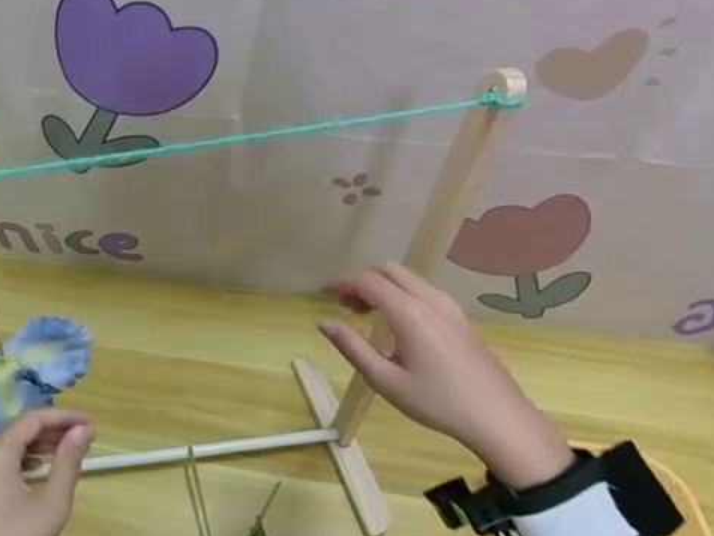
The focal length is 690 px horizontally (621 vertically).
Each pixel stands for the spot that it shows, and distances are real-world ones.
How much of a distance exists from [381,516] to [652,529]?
0.339 metres

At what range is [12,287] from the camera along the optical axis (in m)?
0.785

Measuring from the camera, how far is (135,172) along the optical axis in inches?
27.35

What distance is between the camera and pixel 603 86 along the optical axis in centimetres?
63.7

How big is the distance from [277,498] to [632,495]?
366mm

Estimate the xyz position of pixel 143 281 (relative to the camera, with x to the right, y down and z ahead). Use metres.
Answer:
(-0.267, 0.020, 0.843)

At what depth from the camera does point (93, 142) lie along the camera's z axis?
64.1cm

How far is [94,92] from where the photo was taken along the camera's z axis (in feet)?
1.963

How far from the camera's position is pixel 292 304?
2.864 ft

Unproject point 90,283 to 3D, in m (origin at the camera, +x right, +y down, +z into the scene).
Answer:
(-0.331, 0.023, 0.819)

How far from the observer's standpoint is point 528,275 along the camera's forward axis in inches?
33.23

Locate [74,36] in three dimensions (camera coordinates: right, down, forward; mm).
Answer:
(-239, -224, 554)

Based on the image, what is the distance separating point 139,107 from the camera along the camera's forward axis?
0.618m

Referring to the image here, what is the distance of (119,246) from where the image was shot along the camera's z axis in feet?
2.634

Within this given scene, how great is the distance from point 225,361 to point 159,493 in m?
0.202
